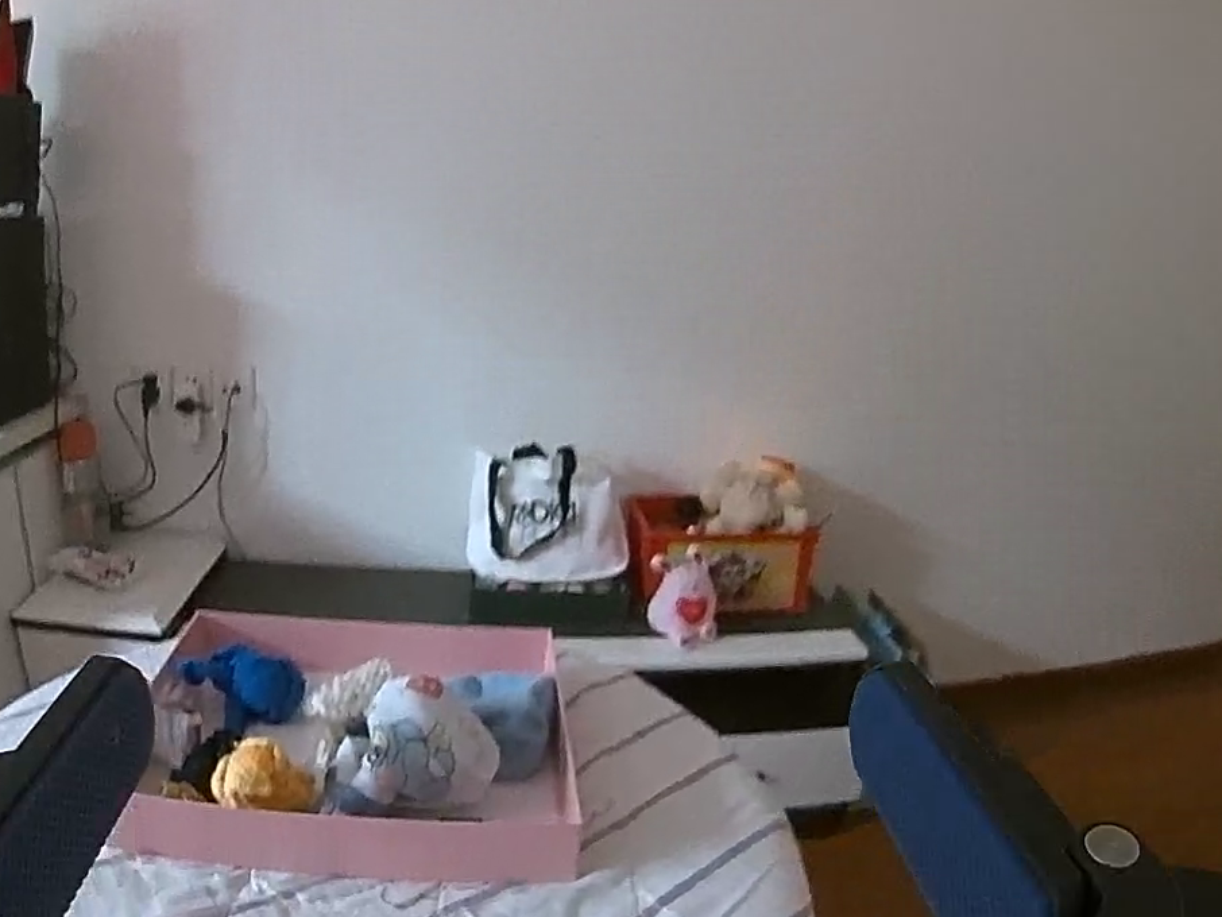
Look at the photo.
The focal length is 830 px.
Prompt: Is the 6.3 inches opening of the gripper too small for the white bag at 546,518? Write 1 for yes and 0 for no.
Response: 1

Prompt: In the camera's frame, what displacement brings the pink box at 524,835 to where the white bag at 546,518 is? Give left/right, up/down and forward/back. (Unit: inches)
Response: 3 inches to the right / 3 inches up / 44 inches forward

